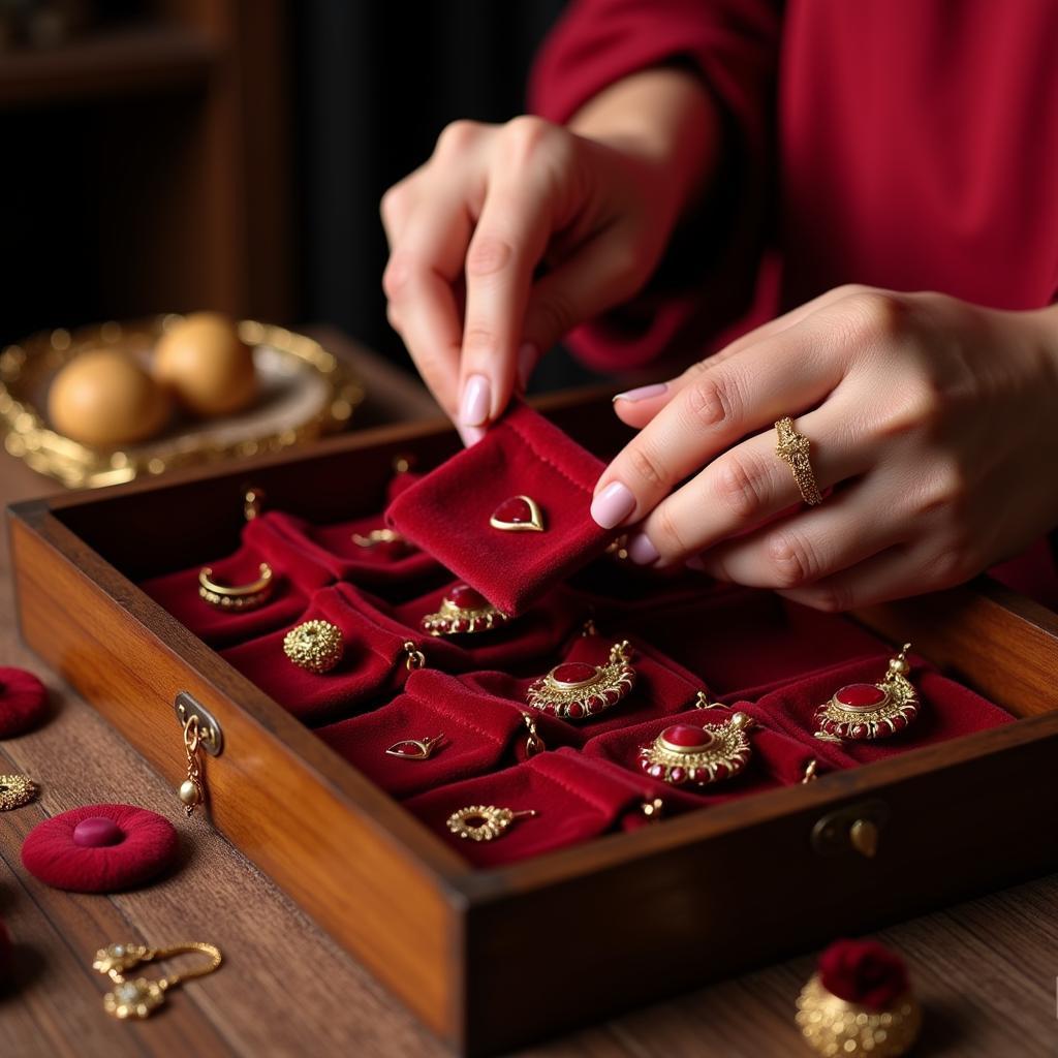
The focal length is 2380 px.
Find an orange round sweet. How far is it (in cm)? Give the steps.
Position in the image: (106, 400)
Edge pixels: (48, 392), (172, 409)
Span in the image = √((172 - 48)² + (409 - 392)²) = 125 px
Physical span ≈ 3.9 cm
Distance from the camera = focal length · physical span / span in the image = 2380 · 3.9 / 125 = 74.3 cm
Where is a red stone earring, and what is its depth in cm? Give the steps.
Position in the image: (698, 751)
Edge pixels: (640, 765), (748, 741)
Span in the image = √((748 - 640)² + (765 - 741)²) = 111 px
Physical span ≈ 2.4 cm
Distance from the camera = focal length · physical span / span in the image = 2380 · 2.4 / 111 = 51.5 cm
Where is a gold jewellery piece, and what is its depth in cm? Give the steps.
Position in the image: (146, 987)
Edge pixels: (102, 997), (219, 953)
Span in the image = √((219 - 102)² + (997 - 953)²) = 125 px
Physical span ≈ 2.5 cm
Distance from the camera = focal length · physical span / span in the image = 2380 · 2.5 / 125 = 47.6 cm
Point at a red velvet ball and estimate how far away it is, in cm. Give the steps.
Position in the image: (100, 848)
Edge pixels: (23, 856), (179, 841)
Span in the image = √((179 - 23)² + (856 - 841)²) = 157 px
Physical span ≈ 3.4 cm
Distance from the camera = focal length · physical span / span in the image = 2380 · 3.4 / 157 = 51.5 cm
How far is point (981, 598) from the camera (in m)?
0.564
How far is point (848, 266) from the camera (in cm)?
73.7
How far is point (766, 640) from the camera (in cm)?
59.2
